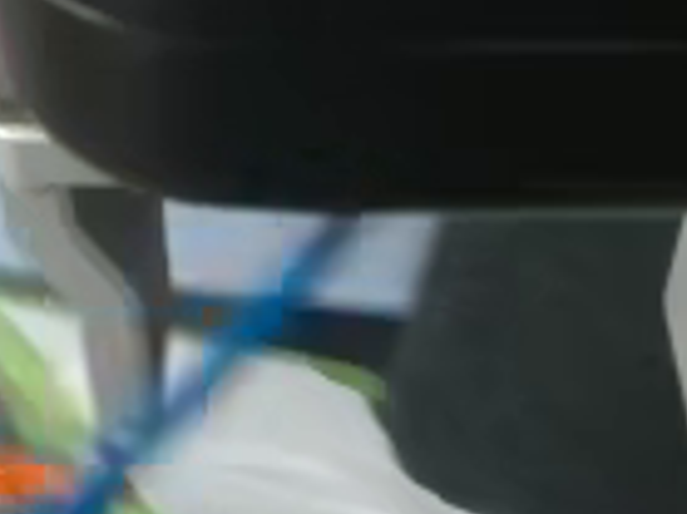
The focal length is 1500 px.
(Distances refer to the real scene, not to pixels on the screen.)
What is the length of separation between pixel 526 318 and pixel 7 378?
1.066 ft

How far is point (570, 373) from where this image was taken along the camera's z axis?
0.878m

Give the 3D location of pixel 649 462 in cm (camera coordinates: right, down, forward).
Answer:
(17.5, 11.7, 85.7)

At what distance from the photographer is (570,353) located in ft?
2.885

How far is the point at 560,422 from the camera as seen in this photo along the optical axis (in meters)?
0.877

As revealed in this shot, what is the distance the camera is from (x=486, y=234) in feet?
3.018

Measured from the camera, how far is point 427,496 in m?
0.881

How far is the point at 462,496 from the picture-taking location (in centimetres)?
90.4

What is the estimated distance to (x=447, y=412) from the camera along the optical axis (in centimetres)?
91.6

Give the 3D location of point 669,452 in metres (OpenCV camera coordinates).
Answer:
(0.185, 0.111, 0.854)

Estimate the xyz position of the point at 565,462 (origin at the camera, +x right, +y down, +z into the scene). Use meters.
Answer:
(0.130, 0.120, 0.875)

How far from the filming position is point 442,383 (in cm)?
92.3

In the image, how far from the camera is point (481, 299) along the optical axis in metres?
0.914
